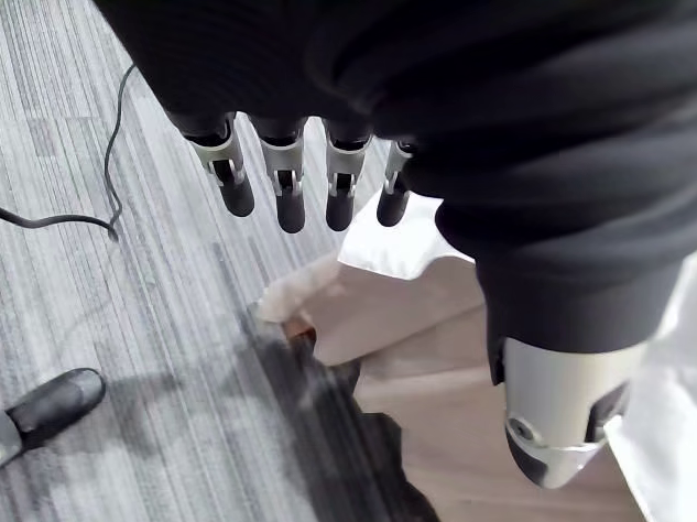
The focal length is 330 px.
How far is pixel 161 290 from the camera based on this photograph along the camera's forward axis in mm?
597

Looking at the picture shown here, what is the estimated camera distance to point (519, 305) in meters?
0.07

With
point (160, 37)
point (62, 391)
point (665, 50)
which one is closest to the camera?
point (665, 50)

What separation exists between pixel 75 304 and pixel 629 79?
27.28 inches

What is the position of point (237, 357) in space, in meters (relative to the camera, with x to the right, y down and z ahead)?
(-0.205, 0.178, 0.610)

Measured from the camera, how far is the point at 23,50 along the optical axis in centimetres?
59.8

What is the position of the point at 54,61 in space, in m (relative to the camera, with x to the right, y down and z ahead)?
(-0.531, -0.361, 0.614)

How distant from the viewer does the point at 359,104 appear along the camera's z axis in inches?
2.61

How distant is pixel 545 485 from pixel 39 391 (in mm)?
654

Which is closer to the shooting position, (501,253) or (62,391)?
(501,253)

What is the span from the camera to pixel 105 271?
1.877 feet

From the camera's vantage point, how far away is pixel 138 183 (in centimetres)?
63.0

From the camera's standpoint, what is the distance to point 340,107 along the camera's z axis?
82mm

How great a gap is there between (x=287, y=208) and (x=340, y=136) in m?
0.07

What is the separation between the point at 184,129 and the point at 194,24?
1.99 inches

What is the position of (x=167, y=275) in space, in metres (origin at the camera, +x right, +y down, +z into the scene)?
(-0.327, 0.028, 0.608)

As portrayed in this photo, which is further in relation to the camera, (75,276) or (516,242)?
(75,276)

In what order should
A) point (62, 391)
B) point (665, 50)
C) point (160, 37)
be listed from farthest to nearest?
point (62, 391)
point (160, 37)
point (665, 50)

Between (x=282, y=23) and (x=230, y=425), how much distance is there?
2.096ft

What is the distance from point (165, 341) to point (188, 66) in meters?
0.60

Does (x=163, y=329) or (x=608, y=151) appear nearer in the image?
(x=608, y=151)

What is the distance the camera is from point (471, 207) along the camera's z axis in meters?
0.07

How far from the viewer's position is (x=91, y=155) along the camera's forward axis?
0.60 m
